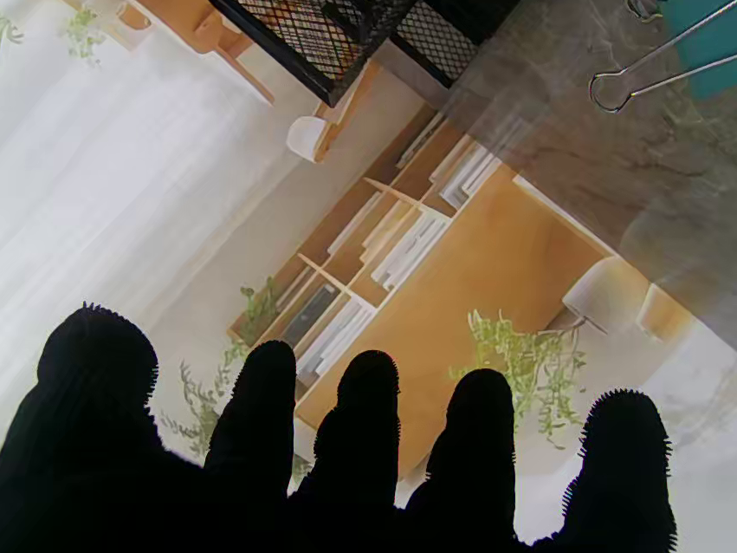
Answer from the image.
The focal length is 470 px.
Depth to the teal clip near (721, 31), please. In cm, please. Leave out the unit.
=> 16.4
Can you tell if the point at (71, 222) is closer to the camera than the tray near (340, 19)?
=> No
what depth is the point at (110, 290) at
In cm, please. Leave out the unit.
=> 49.7
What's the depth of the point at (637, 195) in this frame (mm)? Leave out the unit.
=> 365
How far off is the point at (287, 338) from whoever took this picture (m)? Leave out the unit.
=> 0.505
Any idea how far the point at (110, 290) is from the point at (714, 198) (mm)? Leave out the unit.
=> 530
